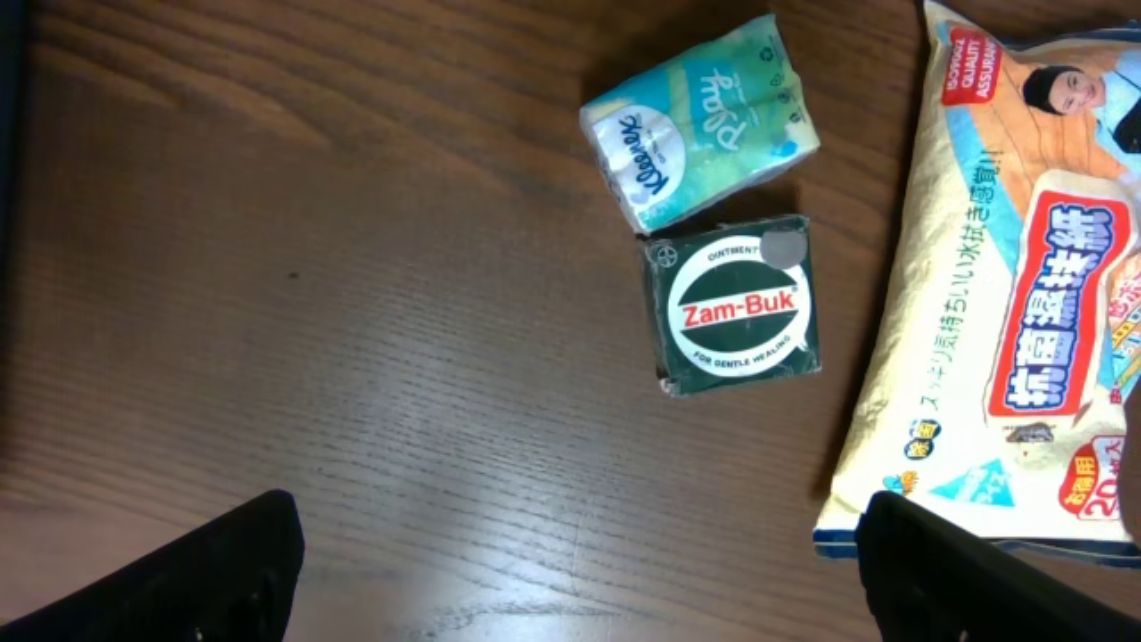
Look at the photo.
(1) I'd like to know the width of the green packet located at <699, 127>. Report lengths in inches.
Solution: 2.0 inches
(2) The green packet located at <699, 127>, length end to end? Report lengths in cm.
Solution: 7.7 centimetres
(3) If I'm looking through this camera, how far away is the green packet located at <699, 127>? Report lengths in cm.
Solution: 20.3 centimetres
